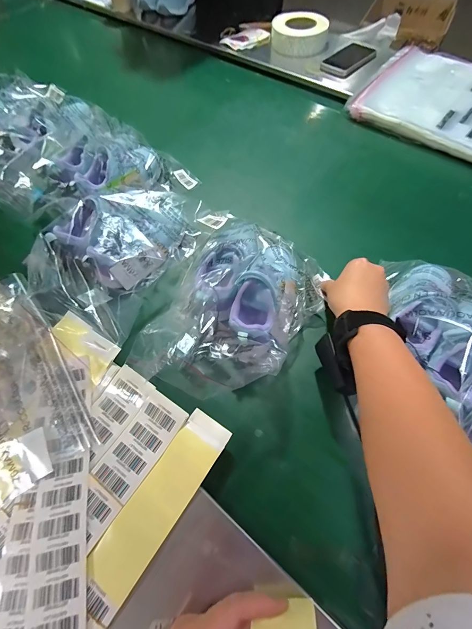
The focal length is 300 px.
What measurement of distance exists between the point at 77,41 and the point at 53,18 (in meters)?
0.117

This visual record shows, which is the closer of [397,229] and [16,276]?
[16,276]

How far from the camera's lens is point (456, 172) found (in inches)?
22.59

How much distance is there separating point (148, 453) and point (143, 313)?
7.76 inches

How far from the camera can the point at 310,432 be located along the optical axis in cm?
35.9

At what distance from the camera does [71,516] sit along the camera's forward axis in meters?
0.294

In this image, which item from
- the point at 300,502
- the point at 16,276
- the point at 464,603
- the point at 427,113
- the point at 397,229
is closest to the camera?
the point at 464,603

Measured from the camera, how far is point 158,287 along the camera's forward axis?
463 millimetres

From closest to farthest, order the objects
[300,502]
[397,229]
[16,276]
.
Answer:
1. [300,502]
2. [16,276]
3. [397,229]

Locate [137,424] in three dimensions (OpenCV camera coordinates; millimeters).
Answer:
(-111, 124, 339)

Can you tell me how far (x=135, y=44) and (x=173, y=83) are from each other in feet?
1.226

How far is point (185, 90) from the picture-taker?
0.749 m

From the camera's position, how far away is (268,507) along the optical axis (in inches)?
12.96

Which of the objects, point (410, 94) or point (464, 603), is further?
point (410, 94)

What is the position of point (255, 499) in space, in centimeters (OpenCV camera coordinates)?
(2.2, 20.4, 33.1)

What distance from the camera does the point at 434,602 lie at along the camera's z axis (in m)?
0.142

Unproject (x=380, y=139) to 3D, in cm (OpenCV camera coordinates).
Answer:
(29.6, -35.7, 62.6)

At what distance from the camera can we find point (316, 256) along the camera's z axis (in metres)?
0.559

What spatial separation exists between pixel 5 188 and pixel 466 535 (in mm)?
594

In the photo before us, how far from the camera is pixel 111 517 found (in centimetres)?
29.5

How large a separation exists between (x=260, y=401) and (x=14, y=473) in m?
0.278

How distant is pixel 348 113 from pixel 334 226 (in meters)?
0.297

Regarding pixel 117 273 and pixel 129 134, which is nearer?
pixel 117 273
